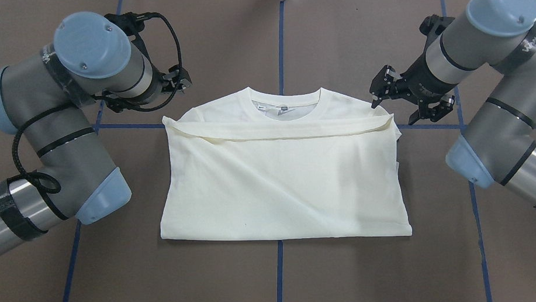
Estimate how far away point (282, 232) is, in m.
0.80
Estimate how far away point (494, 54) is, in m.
0.55
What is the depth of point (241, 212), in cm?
81.6
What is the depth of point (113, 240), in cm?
80.4
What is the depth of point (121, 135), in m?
0.89
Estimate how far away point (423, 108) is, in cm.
75.2
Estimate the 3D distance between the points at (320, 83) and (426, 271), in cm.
46.5
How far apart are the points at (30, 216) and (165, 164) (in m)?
0.38
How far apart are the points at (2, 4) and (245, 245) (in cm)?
87.1
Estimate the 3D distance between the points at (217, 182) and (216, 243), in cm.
12.1
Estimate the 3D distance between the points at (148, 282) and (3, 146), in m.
0.44
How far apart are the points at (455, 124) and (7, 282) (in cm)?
96.0
